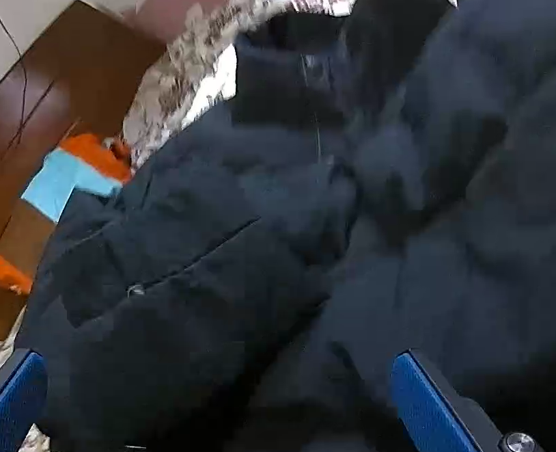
the spot at (466, 366) distance to camera	12.3 centimeters.
depth to the spot at (485, 280)	13.3 centimeters.
depth to the spot at (468, 77)	17.1 centimeters.
